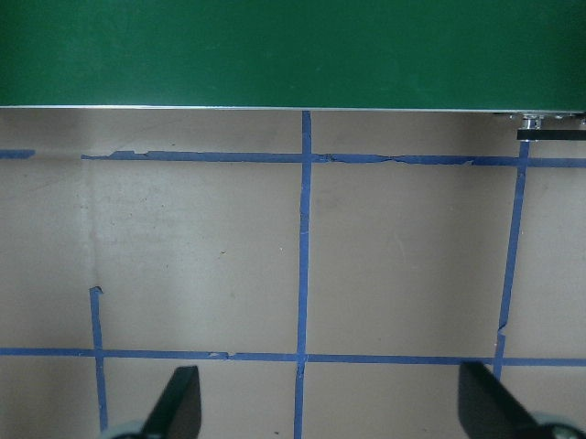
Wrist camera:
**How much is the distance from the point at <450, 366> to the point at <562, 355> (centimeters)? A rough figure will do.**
14 cm

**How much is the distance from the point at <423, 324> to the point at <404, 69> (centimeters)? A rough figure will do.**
30 cm

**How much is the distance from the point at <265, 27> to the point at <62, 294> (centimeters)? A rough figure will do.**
39 cm

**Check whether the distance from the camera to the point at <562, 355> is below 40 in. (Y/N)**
Y

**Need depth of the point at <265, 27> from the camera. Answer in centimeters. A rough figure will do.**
38 cm

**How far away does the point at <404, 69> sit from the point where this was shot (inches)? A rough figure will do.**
15 in

